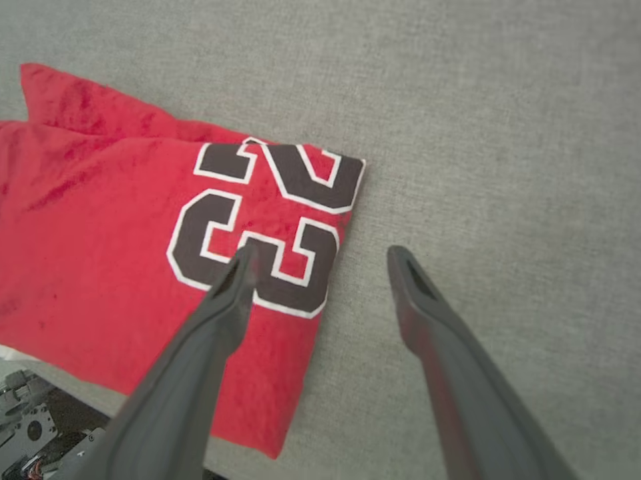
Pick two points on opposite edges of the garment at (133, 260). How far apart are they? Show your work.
Actual size ≈ 14.7 cm
Opposite edges: (97, 383), (176, 119)
Apparent size = √((176 − 97)² + (383 − 119)²) = 276 px
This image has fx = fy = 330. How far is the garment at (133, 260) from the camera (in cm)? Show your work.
Depth = focal length × actual size / apparent size = 330 × 14.7 / 276 = 17.6 cm
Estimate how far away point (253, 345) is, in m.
0.15
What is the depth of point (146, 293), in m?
0.16
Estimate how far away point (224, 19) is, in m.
0.22
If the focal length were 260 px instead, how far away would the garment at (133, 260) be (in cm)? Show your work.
Depth = focal length × actual size / apparent size = 260 × 14.7 / 276 = 13.8 cm
